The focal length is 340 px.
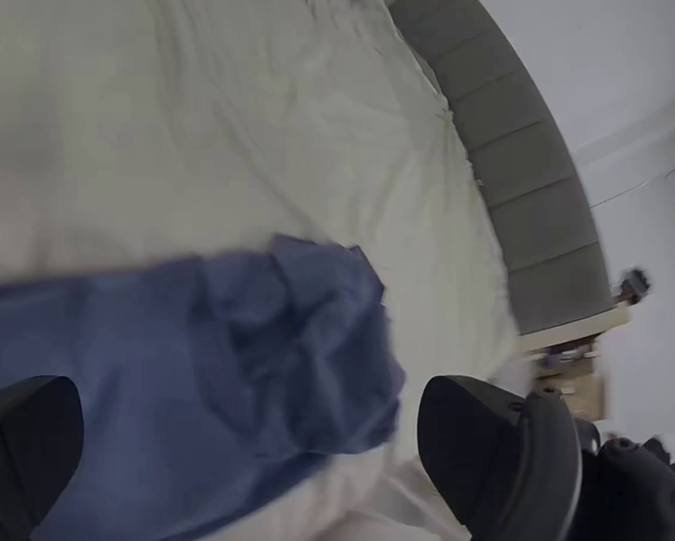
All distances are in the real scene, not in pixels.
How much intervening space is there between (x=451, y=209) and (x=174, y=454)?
2.091 feet

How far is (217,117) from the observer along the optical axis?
24.8cm

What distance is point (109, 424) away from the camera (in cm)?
14.2

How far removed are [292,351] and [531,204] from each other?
765mm

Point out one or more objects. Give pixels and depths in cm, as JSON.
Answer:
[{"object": "shirt", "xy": [109, 357], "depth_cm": 14.8}]

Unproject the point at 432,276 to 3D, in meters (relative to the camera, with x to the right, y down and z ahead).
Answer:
(0.151, 0.011, 0.530)

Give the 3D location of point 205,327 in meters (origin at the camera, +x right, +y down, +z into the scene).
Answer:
(-0.082, 0.038, 0.202)

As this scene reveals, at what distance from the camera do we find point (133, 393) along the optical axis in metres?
0.157

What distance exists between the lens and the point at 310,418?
232 millimetres

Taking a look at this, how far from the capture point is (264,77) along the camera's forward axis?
0.312m

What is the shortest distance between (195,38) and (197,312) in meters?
0.252

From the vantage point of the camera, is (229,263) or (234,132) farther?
(234,132)

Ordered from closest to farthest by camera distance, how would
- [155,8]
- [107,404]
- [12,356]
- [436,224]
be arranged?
[12,356] → [107,404] → [155,8] → [436,224]

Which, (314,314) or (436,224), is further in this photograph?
(436,224)

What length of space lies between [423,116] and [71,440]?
2.603 feet

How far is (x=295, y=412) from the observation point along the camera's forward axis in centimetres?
23.3

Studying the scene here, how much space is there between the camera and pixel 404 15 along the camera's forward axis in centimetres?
90.9

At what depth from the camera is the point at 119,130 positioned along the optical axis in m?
0.176
